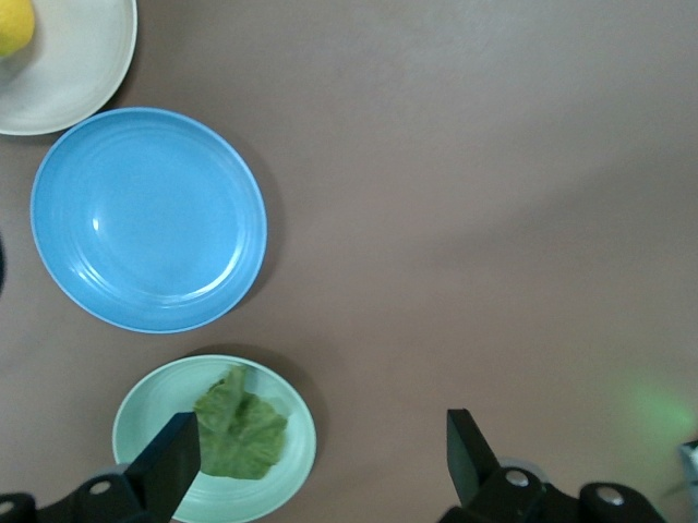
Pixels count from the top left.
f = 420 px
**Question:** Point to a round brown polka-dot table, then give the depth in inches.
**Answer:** I can't spot any round brown polka-dot table.

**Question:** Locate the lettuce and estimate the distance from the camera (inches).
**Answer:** (240, 427), 17.1 in

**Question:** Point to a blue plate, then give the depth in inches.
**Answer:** (148, 218), 15.1 in

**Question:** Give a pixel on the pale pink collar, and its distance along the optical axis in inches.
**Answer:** I don't see any pale pink collar in this image.

